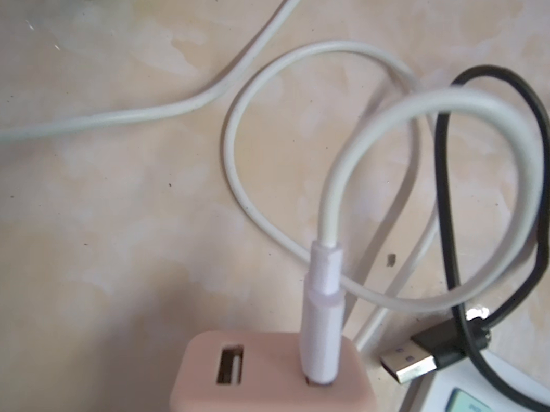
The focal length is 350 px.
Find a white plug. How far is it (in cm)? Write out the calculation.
Location: (322, 328)
Edge pixels: (316, 384), (329, 246)
Apparent span = √((329 − 316)² + (384 − 246)²) = 139 px
Physical span ≈ 2.4 cm
Depth = focal length × physical span ÷ apparent span = 350 × 2.4 ÷ 139 = 6.0 cm
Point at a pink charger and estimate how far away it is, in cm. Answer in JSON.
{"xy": [268, 397], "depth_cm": 6.1}
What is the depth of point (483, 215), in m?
0.129
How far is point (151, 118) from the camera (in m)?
0.119
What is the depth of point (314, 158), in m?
0.125
